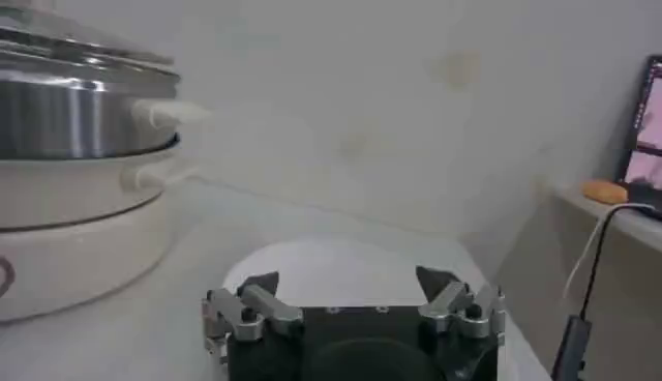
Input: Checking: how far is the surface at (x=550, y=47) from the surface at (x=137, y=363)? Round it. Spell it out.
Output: seventy-three centimetres
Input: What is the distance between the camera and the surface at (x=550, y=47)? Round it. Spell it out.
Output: fifty-nine centimetres
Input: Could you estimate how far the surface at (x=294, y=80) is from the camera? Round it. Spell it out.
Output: sixty-four centimetres
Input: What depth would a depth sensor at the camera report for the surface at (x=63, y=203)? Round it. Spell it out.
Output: twenty-eight centimetres
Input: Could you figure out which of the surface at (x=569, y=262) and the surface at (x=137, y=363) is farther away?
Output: the surface at (x=569, y=262)
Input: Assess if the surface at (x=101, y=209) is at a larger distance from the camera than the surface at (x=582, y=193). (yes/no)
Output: no
